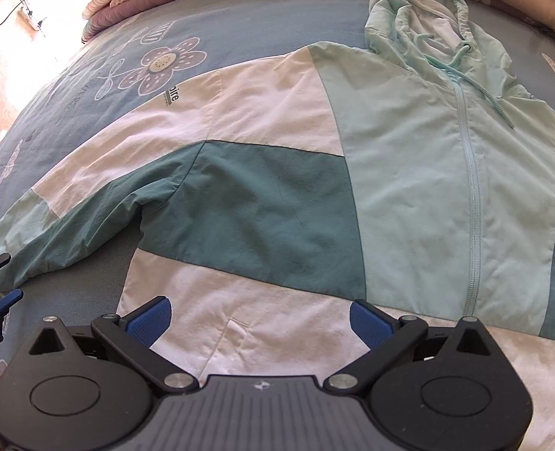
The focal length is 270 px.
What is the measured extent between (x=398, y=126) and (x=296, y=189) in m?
0.117

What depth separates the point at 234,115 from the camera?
0.858ft

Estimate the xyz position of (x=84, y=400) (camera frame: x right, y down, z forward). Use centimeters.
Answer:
(-4.1, 3.7, 4.0)

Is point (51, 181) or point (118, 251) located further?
point (51, 181)

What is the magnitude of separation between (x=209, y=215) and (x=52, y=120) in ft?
1.732

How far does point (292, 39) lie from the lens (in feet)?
1.109

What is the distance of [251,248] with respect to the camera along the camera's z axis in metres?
0.202

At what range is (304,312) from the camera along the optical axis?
17.8 centimetres

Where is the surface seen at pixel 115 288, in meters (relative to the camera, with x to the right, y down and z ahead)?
(-0.147, 0.056, 0.218)

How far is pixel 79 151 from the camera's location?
301 millimetres

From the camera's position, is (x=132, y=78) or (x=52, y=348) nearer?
(x=52, y=348)

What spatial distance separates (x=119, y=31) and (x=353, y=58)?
79.1 centimetres

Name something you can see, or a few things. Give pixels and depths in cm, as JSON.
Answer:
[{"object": "hooded jacket", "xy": [271, 203], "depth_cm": 21.5}]

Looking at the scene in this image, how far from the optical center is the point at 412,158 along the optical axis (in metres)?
0.214

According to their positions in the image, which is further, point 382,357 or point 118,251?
point 118,251

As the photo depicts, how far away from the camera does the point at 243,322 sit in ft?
0.598

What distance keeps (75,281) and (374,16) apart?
1.646ft

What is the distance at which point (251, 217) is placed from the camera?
212mm
